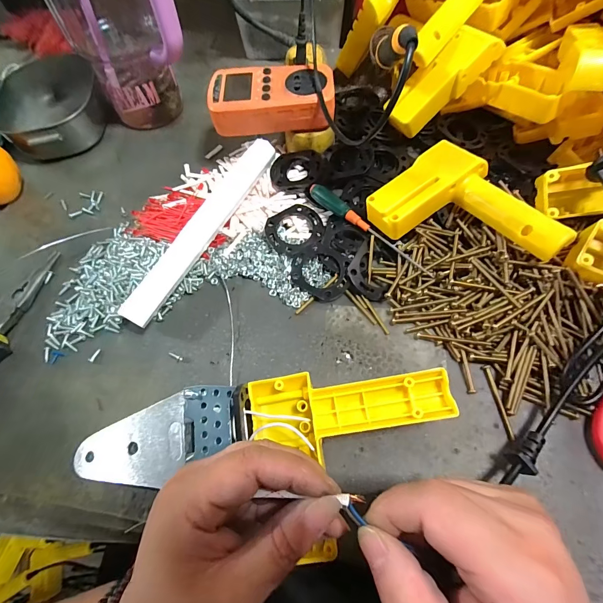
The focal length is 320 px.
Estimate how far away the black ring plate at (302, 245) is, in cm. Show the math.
Edge pixels: (269, 244), (320, 217)
Real size ~ 5.9 cm
Size in the image = sqrt((320 - 269)**2 + (244 - 217)**2) = 58 px
Distance from the camera = focal length * real size / size in the image = 320 * 5.9 / 58 = 32.6 cm
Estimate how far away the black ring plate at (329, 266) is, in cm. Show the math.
Edge pixels: (321, 244), (321, 302)
Real size ~ 5.5 cm
Size in the image = 302 - 244 = 58 px
Distance from the camera = focal length * real size / size in the image = 320 * 5.5 / 58 = 30.3 cm
